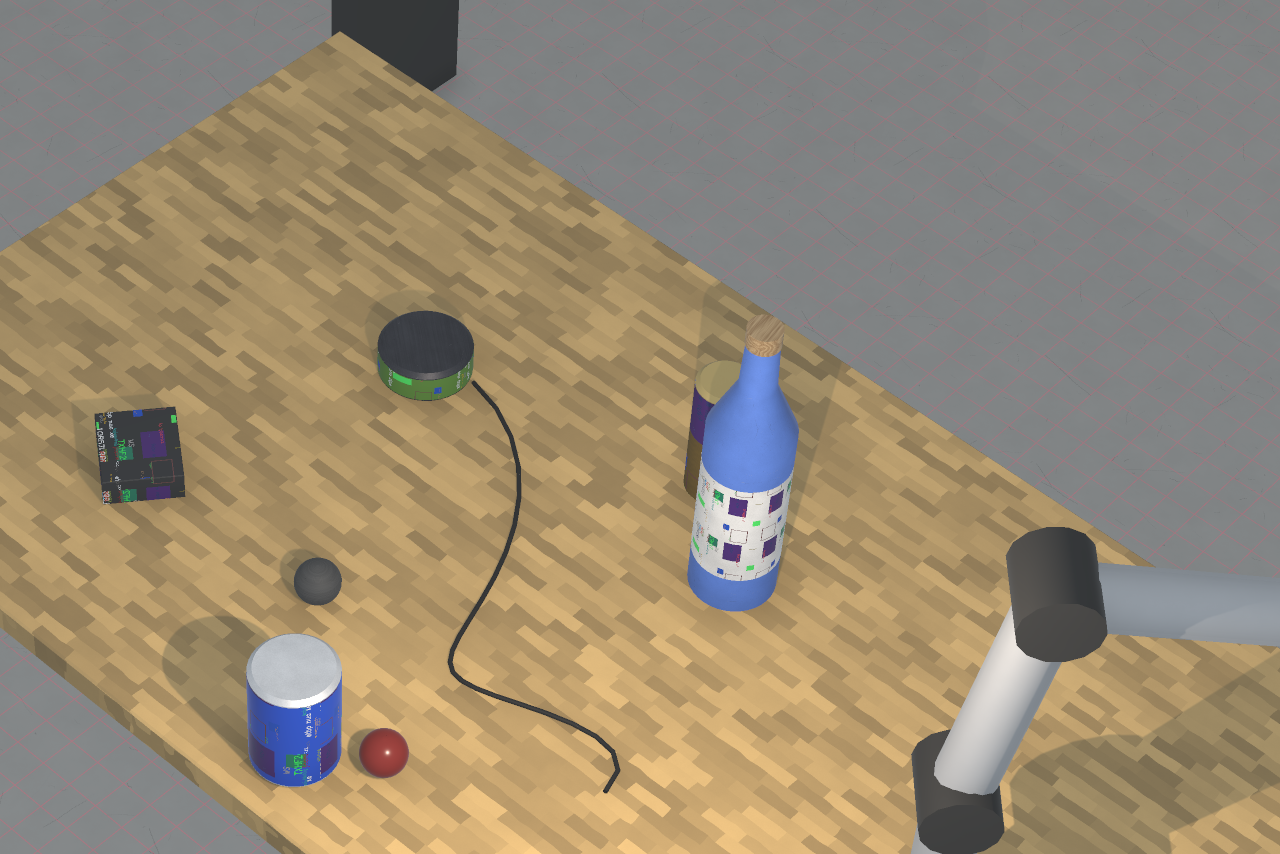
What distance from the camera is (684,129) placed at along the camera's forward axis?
4373 millimetres

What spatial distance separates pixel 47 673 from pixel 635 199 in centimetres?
102.9

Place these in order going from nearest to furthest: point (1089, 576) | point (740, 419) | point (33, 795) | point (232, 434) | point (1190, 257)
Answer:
1. point (1089, 576)
2. point (740, 419)
3. point (232, 434)
4. point (33, 795)
5. point (1190, 257)

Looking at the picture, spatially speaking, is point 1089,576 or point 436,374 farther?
point 436,374

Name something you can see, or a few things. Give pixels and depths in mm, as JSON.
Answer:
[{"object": "ball", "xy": [383, 753], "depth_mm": 2663}, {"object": "can", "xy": [294, 709], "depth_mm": 2601}]

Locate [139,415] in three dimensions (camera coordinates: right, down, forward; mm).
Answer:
(-430, -10, 2900)

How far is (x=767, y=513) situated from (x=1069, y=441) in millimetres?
1358

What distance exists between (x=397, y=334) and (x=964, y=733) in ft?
2.54

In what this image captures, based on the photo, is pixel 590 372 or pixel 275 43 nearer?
pixel 590 372

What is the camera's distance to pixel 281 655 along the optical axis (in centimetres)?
262.8

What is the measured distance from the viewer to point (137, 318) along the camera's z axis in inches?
118.81

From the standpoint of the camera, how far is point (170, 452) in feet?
9.43

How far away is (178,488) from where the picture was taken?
286.8 centimetres

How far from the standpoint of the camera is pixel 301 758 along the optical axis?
104.24 inches

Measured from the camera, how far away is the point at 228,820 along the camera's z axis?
358.3 cm

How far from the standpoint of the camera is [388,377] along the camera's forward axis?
2966 mm

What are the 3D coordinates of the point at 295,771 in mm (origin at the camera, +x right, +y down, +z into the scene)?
(-271, 271, 2659)

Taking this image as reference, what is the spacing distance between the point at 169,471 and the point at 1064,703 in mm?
776
